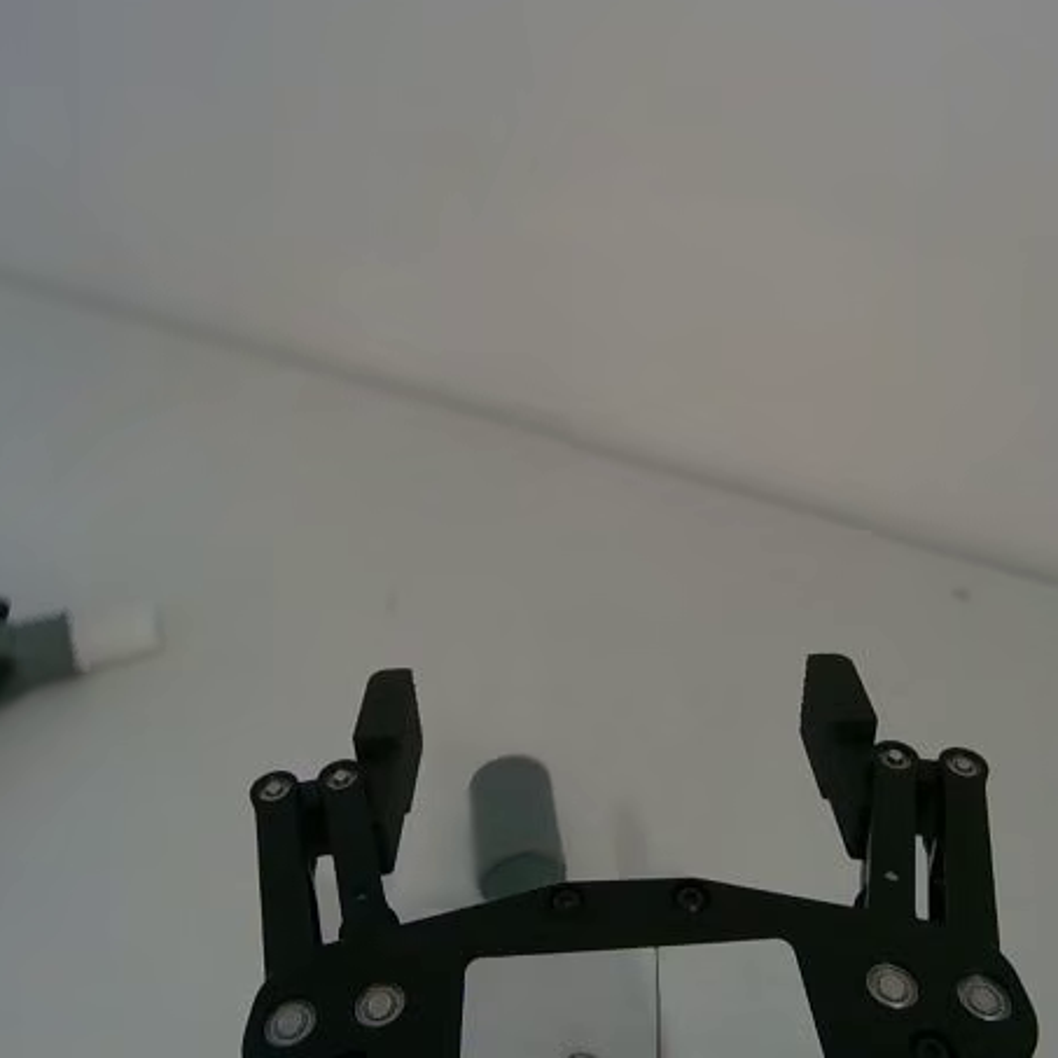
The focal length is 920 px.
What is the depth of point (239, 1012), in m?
0.241
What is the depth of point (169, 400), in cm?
50.0
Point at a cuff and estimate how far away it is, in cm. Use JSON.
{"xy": [510, 818], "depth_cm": 27.6}
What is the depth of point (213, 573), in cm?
39.1
